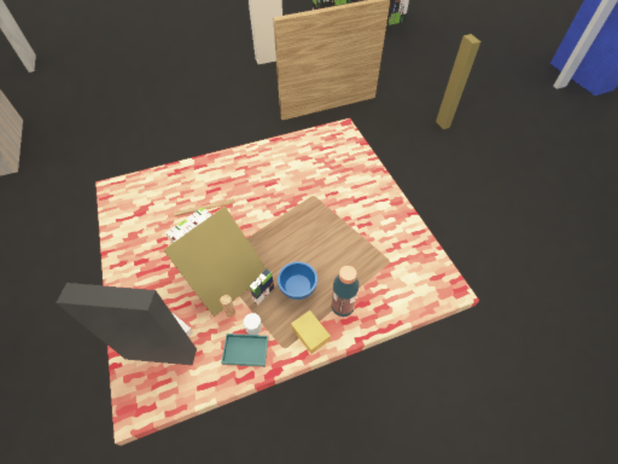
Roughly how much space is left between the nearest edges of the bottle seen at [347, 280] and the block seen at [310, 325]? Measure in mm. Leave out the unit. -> 43
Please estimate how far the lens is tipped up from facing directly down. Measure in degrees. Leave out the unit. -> 36
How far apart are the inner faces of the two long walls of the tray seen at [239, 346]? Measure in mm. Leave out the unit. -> 52
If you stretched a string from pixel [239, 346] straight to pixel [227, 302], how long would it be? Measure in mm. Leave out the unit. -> 89
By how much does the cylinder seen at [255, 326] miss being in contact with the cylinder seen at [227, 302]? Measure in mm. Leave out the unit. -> 33
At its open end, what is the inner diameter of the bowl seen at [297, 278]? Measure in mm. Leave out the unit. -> 74
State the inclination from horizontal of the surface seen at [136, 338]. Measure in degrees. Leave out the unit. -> 90
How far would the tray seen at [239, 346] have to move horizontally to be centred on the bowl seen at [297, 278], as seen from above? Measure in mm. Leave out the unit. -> 169
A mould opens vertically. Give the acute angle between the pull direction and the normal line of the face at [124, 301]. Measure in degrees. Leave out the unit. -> 1
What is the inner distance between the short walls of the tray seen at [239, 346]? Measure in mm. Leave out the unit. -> 77
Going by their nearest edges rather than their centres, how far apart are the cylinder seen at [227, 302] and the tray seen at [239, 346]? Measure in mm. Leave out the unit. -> 39
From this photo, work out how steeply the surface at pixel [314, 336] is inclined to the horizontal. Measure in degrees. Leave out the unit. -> 1
